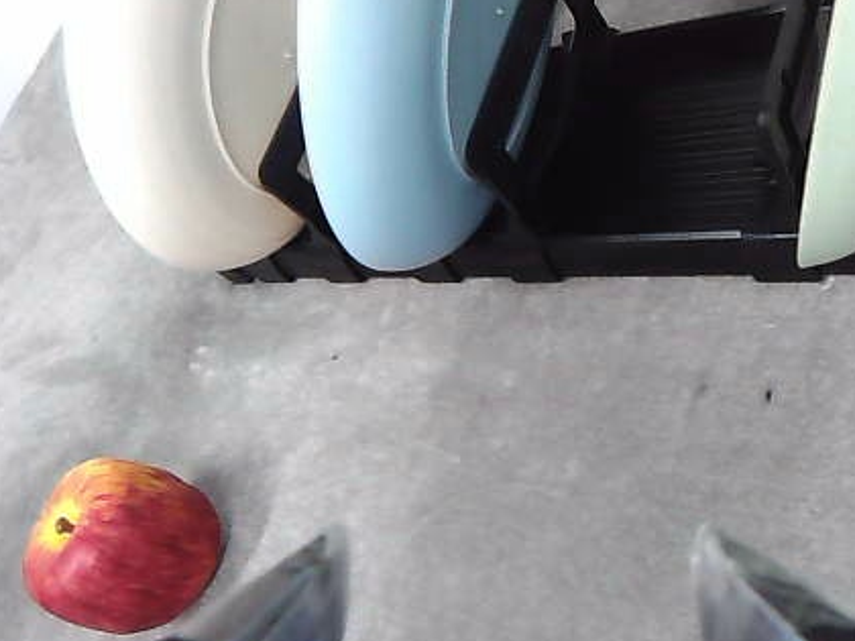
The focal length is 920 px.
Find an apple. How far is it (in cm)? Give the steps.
Location: (119, 542)
Opposite edges: (43, 509), (205, 590)
Span in the image = sqrt((205 - 43)**2 + (590 - 509)**2) = 181 px
Physical span ~ 7.4 cm
Distance = focal length * physical span / span in the image = 920 * 7.4 / 181 = 37.6 cm
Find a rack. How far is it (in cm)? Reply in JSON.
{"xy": [672, 157], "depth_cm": 37.0}
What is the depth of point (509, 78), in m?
0.337
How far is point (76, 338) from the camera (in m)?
0.578
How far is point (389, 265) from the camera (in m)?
0.336
